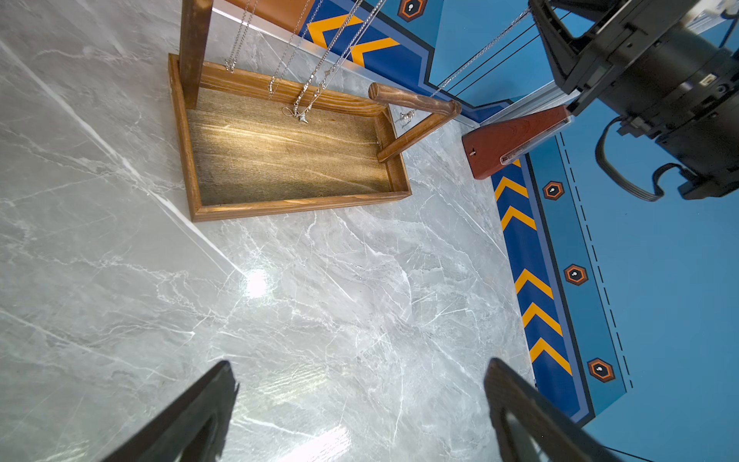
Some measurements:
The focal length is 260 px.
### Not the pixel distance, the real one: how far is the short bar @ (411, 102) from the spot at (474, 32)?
From the short bar @ (411, 102) to the spot at (474, 32) it is 0.314 m.

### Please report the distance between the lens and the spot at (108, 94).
The spot at (108, 94) appears at a camera distance of 0.241 m.

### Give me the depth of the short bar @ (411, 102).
The short bar @ (411, 102) has a depth from the camera of 0.278 m.

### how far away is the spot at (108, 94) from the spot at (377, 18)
The vector from the spot at (377, 18) to the spot at (108, 94) has a length of 0.369 m.

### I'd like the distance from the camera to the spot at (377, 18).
From where the picture was taken, the spot at (377, 18) is about 0.413 m away.

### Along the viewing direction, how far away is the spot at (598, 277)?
Seen from the camera, the spot at (598, 277) lies at a depth of 0.576 m.

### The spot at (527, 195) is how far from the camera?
Relative to the camera, the spot at (527, 195) sits at a depth of 0.694 m.

